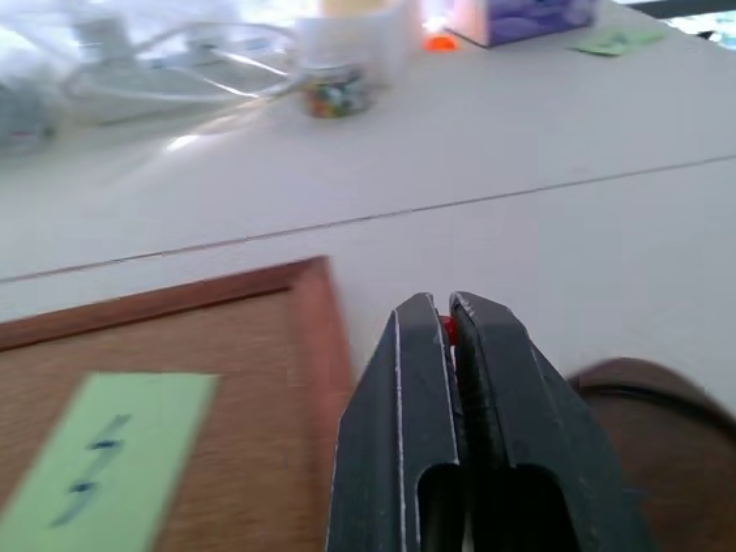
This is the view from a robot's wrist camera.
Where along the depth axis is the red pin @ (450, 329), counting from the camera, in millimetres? I'd say 84 millimetres.
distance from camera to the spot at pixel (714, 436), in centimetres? About 15.1 centimetres.
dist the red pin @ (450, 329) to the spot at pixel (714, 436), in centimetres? They're about 11.7 centimetres apart.
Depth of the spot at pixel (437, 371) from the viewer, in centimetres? I'd say 7.1 centimetres.
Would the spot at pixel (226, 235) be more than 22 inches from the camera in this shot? no
